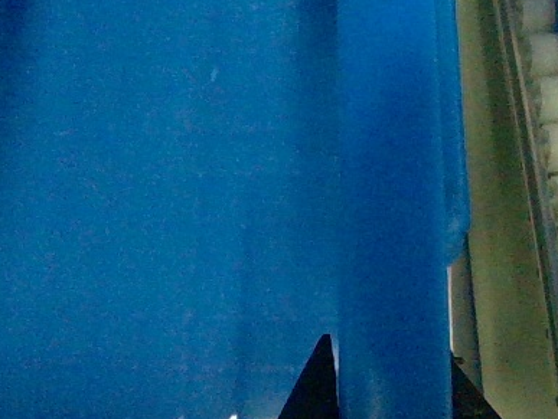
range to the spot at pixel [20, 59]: 29.6cm.
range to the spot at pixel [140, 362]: 24.3cm.
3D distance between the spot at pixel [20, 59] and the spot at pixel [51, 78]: 2.0cm.
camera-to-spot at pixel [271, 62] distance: 27.8cm.
